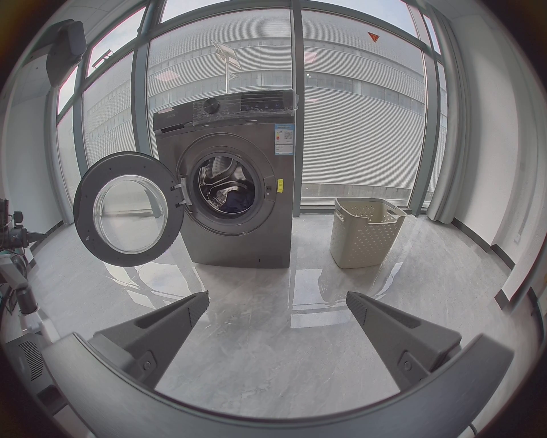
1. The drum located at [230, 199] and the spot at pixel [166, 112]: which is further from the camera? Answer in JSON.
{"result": "drum located at [230, 199]"}
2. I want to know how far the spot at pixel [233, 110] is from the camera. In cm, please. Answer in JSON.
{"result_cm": 43.2}
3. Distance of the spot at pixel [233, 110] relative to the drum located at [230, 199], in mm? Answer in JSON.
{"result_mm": 421}
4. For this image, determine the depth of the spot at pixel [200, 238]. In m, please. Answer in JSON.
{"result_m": 0.717}
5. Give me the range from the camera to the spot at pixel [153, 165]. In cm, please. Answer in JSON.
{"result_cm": 44.2}
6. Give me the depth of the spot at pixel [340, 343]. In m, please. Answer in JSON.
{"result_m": 0.436}
